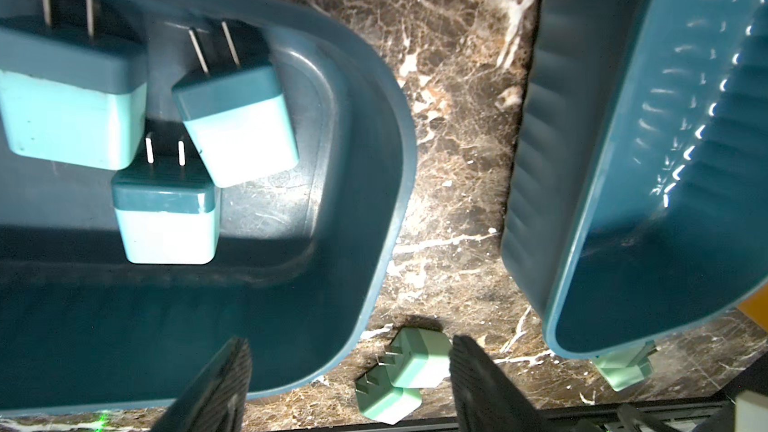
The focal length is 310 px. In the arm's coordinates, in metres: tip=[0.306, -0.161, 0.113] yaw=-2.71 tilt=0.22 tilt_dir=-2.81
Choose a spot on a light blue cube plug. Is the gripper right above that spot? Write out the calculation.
Light blue cube plug: at (68, 78)
Going straight down, the gripper lands at: (313, 194)
Gap right in the image ~ -0.084 m
Gap up in the image ~ 0.068 m
Image right, in the arm's axes = (cos(yaw), sin(yaw)) = (cos(-2.71), sin(-2.71)) = (-0.908, -0.418)
Image up, in the arm's axes = (-sin(yaw), cos(yaw)) = (0.418, -0.908)
Move = gap right * image right + gap up * image up = -0.084 * (-0.908, -0.418) + 0.068 * (0.418, -0.908) = (0.105, -0.027) m
Target = tip + move = (0.306, -0.161) + (0.105, -0.027) = (0.411, -0.188) m
Length of the move = sqrt(0.105**2 + (-0.027)**2) = 0.108 m
Lined up (within 0.02 m)? 0.108 >= 0.02, so no
